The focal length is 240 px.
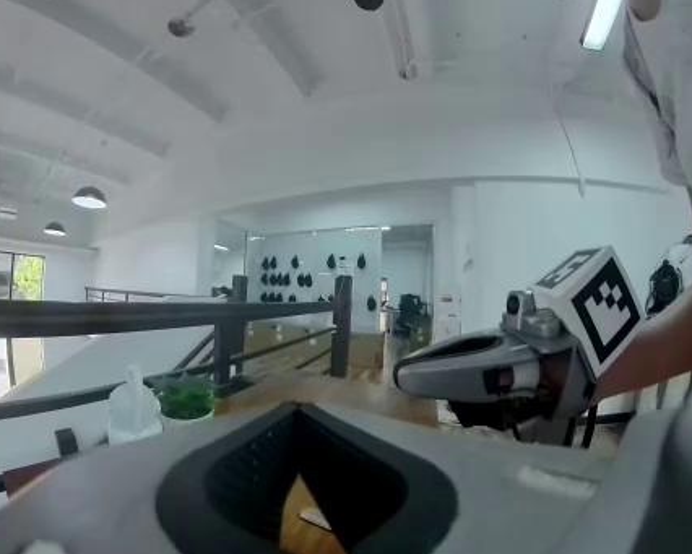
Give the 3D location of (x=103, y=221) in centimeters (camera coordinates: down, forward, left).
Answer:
(-134.6, 387.0, 543.1)

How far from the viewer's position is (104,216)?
3856 mm

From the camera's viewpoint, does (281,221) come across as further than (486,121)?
Yes

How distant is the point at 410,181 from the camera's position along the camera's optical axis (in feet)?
7.38

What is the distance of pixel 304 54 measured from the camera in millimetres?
2134

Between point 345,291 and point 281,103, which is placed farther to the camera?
point 281,103

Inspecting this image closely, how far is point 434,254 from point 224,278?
3673 millimetres

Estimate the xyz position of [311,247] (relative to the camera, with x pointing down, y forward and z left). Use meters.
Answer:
(-0.542, 4.478, 0.632)

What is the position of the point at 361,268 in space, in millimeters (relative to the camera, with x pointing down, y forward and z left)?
(-138, 4232, -265)

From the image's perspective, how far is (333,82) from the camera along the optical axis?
253.6cm

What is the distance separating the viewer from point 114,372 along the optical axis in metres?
1.18

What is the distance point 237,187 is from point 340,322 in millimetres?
2119

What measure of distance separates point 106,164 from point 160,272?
245.3 cm

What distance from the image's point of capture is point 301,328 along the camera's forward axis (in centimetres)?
402.6

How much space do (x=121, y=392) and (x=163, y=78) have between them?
140.95 inches

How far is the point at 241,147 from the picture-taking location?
9.484 feet

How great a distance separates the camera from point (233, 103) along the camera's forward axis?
2.71 metres

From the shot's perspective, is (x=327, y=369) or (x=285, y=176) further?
(x=285, y=176)

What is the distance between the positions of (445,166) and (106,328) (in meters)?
2.58

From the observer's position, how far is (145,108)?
2306 mm

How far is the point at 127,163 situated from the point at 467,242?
550.8cm
